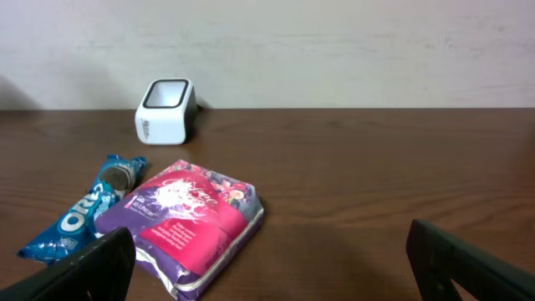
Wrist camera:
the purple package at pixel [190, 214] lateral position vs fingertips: left: 7.1 centimeters
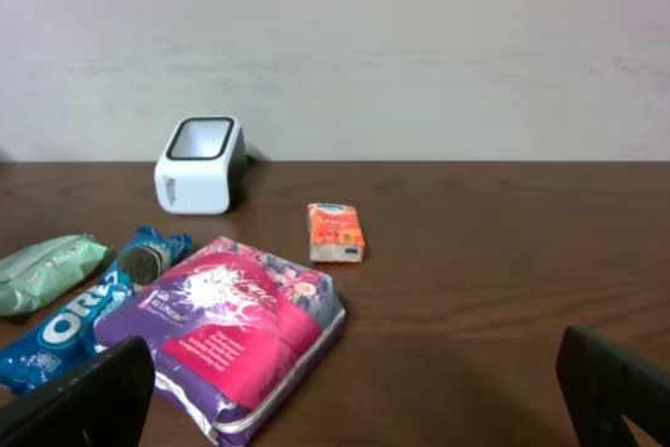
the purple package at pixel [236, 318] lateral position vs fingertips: left: 7.1 centimeters
